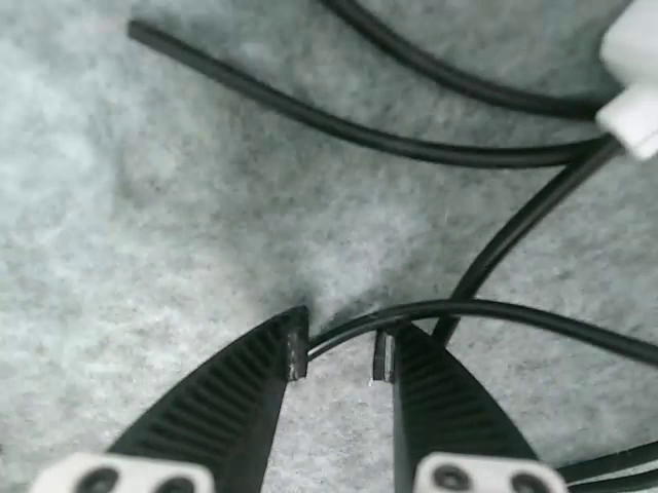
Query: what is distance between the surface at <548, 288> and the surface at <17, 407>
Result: 154 millimetres
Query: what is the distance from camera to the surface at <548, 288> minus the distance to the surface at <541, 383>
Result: -22 millimetres
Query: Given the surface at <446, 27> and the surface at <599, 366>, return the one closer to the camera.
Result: the surface at <446, 27>
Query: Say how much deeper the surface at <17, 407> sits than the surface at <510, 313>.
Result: 36 millimetres
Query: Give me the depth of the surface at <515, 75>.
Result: 85 millimetres
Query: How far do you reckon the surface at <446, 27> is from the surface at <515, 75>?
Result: 16 millimetres
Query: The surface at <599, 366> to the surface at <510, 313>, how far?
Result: 52 millimetres
